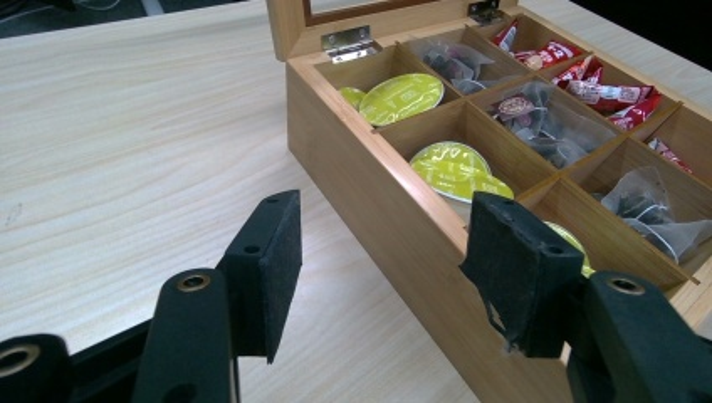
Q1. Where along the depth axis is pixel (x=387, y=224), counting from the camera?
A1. Somewhere near 19.4 cm.

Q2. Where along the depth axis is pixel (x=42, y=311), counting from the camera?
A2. Somewhere near 18.7 cm.

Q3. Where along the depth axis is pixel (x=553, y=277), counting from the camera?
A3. Somewhere near 7.4 cm.

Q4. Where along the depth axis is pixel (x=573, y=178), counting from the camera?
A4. Somewhere near 20.4 cm.

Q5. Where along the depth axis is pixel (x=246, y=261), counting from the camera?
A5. Somewhere near 7.3 cm.

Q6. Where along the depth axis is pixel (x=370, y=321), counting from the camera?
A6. Somewhere near 20.3 cm.

